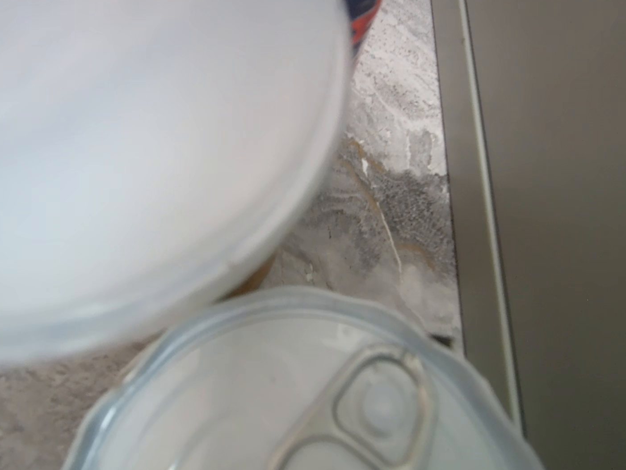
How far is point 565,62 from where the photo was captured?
102mm

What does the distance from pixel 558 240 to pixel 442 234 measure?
4.4 centimetres

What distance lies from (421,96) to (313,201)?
0.081m

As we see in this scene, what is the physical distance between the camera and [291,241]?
0.398 feet

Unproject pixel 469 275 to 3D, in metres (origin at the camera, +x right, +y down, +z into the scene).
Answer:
(0.064, 0.016, 0.128)

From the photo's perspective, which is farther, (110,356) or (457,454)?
(110,356)

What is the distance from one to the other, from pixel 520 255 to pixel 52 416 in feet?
0.532

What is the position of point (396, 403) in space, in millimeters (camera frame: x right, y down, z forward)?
(22, 42, 82)

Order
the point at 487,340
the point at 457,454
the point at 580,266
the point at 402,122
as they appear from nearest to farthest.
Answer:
the point at 457,454, the point at 580,266, the point at 487,340, the point at 402,122

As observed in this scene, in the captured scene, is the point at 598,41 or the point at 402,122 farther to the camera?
the point at 402,122

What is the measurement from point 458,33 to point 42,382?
217mm

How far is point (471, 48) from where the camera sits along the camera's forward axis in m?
0.144

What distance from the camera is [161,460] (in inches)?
2.70

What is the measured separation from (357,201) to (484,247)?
0.053m

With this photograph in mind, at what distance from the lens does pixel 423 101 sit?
156 mm

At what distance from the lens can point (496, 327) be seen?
0.114 metres

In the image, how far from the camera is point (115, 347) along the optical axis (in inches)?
3.80

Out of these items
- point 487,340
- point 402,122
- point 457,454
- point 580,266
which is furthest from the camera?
point 402,122

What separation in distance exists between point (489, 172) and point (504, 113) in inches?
0.84

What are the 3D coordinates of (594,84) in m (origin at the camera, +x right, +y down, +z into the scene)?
(0.082, -0.041, 0.093)

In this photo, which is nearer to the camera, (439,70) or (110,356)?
(110,356)

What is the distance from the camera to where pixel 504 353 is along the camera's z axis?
11.0cm

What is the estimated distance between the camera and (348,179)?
0.443ft
